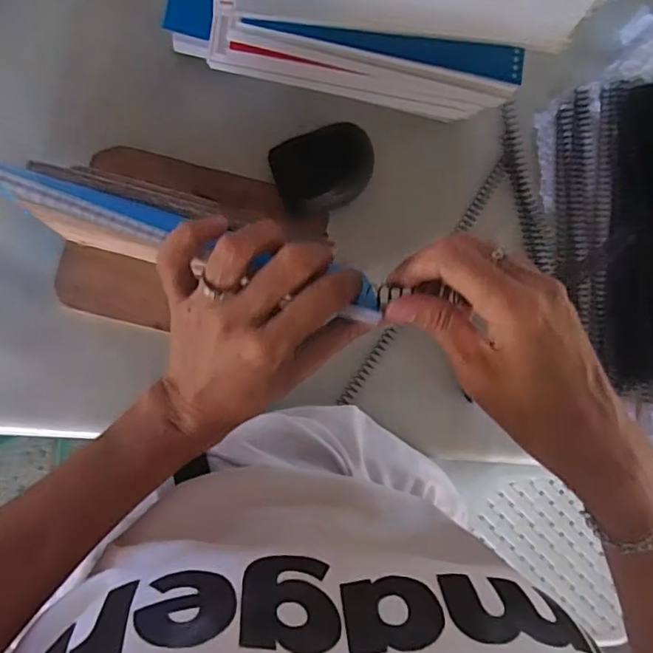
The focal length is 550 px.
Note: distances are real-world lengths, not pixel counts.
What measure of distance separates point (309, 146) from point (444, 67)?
0.120 meters

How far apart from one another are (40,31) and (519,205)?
424 millimetres

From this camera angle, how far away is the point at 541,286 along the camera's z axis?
0.250 metres

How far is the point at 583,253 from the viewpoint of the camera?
50.7 centimetres

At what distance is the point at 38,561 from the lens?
28.6cm

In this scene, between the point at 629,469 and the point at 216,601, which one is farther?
the point at 629,469

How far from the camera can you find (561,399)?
254 mm

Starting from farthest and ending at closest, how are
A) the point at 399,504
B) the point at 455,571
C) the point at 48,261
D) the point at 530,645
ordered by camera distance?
the point at 48,261 → the point at 399,504 → the point at 455,571 → the point at 530,645

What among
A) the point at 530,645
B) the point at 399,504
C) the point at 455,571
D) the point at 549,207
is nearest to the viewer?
the point at 530,645

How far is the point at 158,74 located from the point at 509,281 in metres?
0.355

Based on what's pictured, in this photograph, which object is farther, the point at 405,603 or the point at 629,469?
the point at 629,469

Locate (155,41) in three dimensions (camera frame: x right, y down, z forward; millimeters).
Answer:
(-140, -233, 453)

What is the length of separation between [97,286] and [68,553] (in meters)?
0.212

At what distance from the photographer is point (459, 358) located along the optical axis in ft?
0.895

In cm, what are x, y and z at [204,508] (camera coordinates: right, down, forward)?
(-7.2, 10.7, 32.7)

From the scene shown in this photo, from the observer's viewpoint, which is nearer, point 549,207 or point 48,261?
point 48,261

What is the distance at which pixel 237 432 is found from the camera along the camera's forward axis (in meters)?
0.375

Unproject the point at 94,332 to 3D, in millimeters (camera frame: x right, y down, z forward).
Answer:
(-184, 5, 439)

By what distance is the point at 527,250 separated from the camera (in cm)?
49.9

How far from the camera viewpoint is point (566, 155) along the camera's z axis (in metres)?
0.508

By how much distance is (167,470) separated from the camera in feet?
1.011

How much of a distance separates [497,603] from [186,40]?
41.0 cm

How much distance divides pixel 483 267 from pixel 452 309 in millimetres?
32
